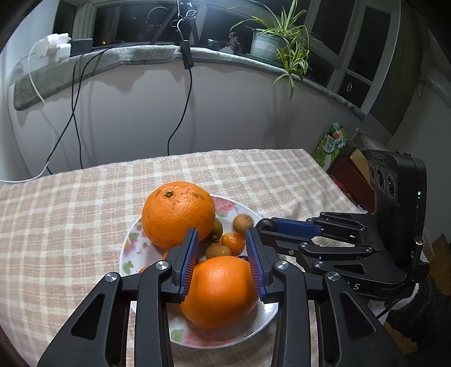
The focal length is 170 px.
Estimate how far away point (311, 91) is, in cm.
50.1
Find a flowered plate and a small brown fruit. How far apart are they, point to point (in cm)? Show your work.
Flowered plate: pixel (262, 319), depth ≈ 12.9 cm
Small brown fruit: pixel (242, 222), depth ≈ 19.6 cm
Difference in the image plane ≈ 8.7 cm
Depth difference = 19.6 - 12.9 = 6.7 cm
Distance = √(difference in the image plane² + depth difference²) = √(8.7² + 6.7²) = 11.0 cm
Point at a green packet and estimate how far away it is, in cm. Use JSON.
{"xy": [331, 141], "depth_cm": 69.3}
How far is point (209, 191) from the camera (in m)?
0.28
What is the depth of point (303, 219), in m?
0.27
